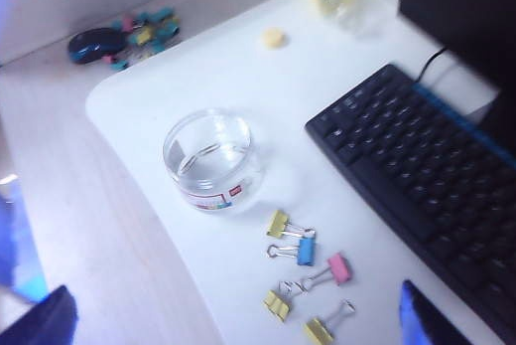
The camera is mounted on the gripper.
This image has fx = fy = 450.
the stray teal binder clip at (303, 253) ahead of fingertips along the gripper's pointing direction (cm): 25.3
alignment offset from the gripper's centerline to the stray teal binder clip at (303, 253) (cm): 2.5 to the right, then 27.7 down
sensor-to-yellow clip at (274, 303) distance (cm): 43.2
